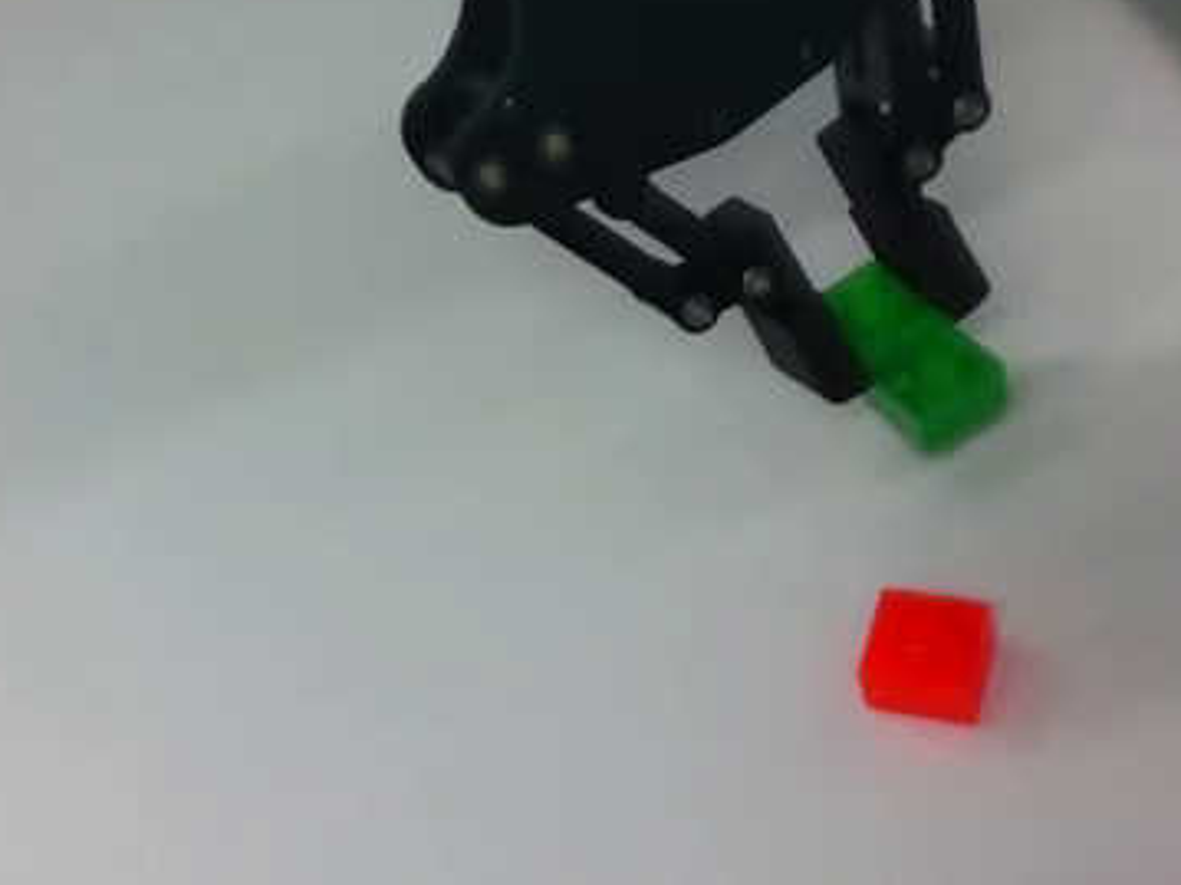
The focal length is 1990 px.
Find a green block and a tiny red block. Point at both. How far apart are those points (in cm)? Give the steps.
Green block: pixel (939, 386), depth ≈ 31.0 cm
Tiny red block: pixel (932, 643), depth ≈ 28.5 cm
Gap in the image plane ≈ 3.7 cm
Depth gap = 31.0 − 28.5 = 2.5 cm
Total distance = √(gap in the image plane² + depth gap²) = √(3.7² + 2.5²) = 4.5 cm
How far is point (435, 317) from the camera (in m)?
0.375
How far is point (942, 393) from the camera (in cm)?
30.9
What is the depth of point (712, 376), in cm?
34.2
